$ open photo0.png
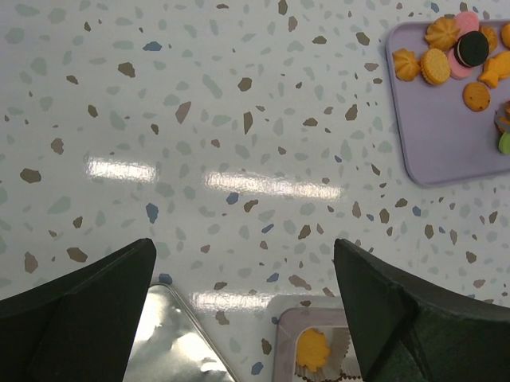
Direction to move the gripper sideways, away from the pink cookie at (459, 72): left.
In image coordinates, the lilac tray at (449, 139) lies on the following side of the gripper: right.
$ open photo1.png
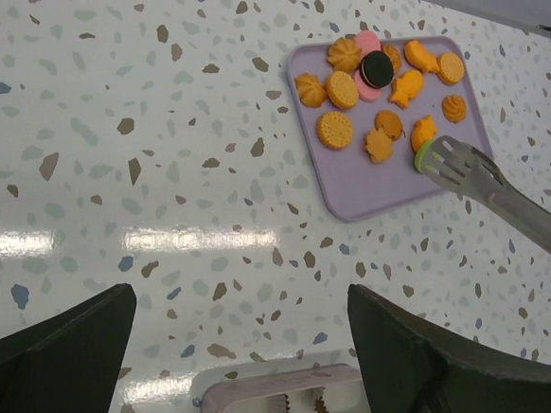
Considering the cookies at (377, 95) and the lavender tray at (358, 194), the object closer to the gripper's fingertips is the lavender tray.
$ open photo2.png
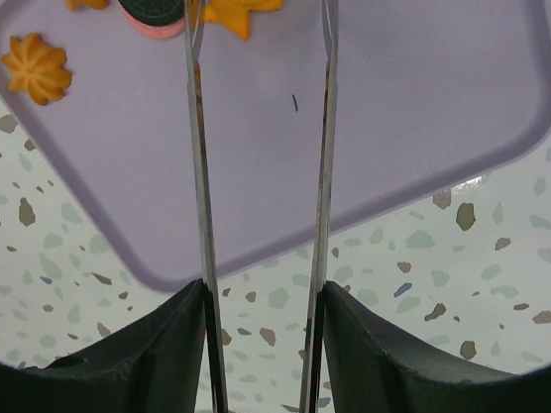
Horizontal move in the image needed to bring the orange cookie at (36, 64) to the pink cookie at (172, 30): right.
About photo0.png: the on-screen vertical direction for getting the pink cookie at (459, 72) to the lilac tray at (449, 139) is down
